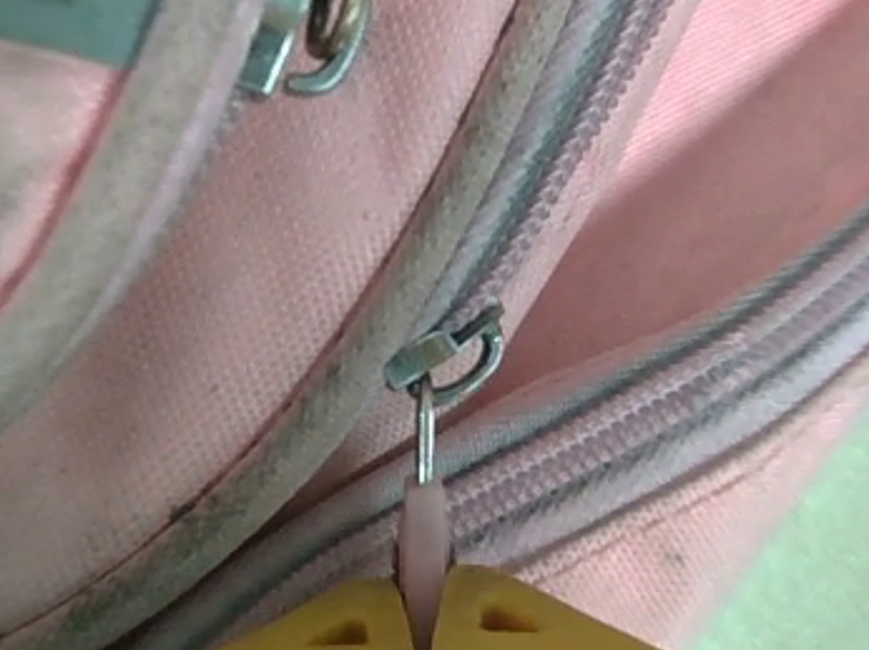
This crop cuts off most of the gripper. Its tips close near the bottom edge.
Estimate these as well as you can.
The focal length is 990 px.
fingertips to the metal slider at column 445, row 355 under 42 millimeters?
Yes.
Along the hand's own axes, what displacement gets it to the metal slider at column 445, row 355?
Right by 1 millimeter, up by 24 millimeters, forward by 11 millimeters.
